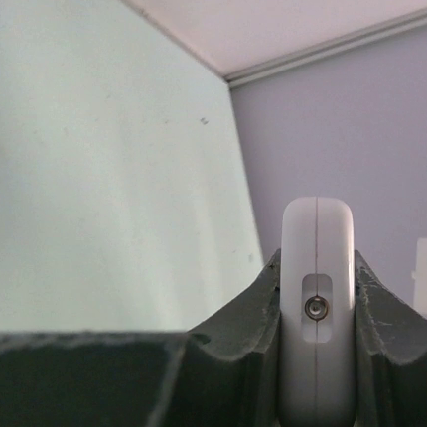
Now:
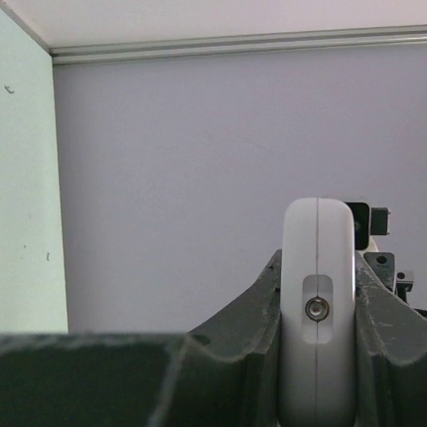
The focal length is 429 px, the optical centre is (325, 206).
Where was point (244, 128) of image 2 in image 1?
[403, 113]
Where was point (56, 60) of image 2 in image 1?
[231, 85]
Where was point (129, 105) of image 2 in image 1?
[294, 112]
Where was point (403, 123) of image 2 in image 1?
out of view
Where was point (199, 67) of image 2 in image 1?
[350, 62]
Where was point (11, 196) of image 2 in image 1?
[219, 210]
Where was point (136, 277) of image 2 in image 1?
hidden
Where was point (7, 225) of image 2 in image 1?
[220, 235]
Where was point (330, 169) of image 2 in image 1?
out of view
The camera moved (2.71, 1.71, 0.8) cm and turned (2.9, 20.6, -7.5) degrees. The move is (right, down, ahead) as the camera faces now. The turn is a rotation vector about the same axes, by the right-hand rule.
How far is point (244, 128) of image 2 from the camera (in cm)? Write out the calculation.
Same point in image 1: (403, 113)
Lens distortion: small
Without the rotation = (403, 113) rotated by (-2.9, -20.6, 7.5) degrees = (257, 137)
Disparity in x = 257 - 244 = 13 px
Pixels from centre = 257 - 325 = -68 px
Depth = (focal length * move right - pixels from centre * move ahead) / disparity = (429 * 2.71 - (-68) * 0.8) / 13 = (1162.59 - (-54.4)) / 13 = 1216.99 / 13 = 93.6 cm
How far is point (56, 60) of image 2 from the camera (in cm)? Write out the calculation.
Same point in image 1: (231, 85)
Lens distortion: too large to triangulate
Estimated depth: about 87.3 cm
